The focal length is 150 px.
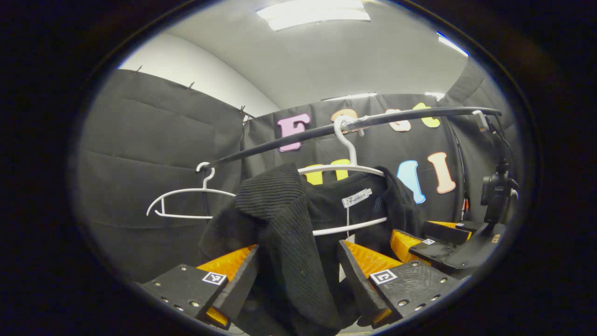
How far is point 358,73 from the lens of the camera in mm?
1877

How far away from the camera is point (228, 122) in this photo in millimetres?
1248

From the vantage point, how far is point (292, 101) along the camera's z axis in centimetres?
287.5

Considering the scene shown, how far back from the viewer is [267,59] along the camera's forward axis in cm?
171.4

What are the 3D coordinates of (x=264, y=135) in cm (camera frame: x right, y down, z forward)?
(-30.0, -36.6, 131.4)

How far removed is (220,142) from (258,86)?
2044mm

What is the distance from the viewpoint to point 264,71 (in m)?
2.016

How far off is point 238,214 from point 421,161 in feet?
3.393

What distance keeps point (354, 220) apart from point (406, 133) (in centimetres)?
99.2

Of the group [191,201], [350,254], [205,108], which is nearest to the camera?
[350,254]

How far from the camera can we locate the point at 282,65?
1.876 meters

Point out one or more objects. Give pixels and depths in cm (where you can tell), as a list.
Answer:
- dark rail (298, 137): 26.9 cm
- empty white hanger (186, 203)

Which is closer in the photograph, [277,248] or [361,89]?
[277,248]

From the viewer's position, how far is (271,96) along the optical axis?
8.890 feet

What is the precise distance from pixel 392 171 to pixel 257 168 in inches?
40.00

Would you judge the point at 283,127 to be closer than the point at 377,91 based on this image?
Yes

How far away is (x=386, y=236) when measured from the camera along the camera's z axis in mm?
194

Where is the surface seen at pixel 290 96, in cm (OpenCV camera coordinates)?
(-14.3, -171.8, 272.0)
